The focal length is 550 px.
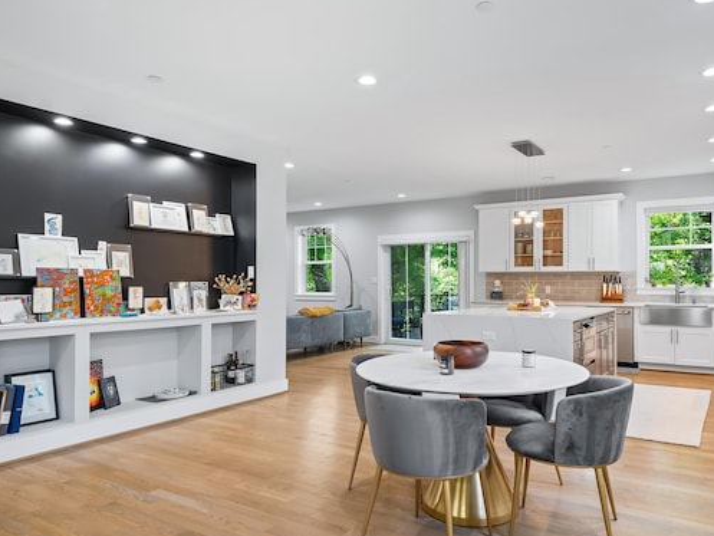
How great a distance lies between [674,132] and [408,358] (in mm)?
3826

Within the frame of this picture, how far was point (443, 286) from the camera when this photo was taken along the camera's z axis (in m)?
9.54

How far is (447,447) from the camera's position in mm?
2250

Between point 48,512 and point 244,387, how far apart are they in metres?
2.55

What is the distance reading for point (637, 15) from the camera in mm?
2882

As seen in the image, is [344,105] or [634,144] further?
[634,144]

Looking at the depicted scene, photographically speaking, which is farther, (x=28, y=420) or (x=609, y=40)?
(x=28, y=420)

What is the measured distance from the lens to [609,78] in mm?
3794

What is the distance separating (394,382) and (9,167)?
331 cm

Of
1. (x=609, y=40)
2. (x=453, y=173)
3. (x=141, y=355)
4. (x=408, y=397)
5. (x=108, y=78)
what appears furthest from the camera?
(x=453, y=173)

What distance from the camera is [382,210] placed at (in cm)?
1014

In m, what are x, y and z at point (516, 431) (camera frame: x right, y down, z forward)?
(0.78, 0.80, 2.66)

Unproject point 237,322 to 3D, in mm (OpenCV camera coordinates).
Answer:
(-1195, 550, 5633)

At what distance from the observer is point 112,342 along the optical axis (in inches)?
187

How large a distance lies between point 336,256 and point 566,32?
7.81 metres

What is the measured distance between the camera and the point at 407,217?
32.3 feet

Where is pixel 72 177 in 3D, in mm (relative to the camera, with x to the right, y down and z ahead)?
(-2226, -711, 4460)

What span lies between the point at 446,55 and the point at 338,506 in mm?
2750

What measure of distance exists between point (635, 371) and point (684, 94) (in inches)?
162

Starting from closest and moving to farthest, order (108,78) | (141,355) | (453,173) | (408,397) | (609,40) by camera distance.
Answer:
(408,397), (609,40), (108,78), (141,355), (453,173)

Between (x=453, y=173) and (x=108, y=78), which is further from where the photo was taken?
(x=453, y=173)

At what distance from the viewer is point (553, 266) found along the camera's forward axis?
8.04 metres

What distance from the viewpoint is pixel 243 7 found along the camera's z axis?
2939mm
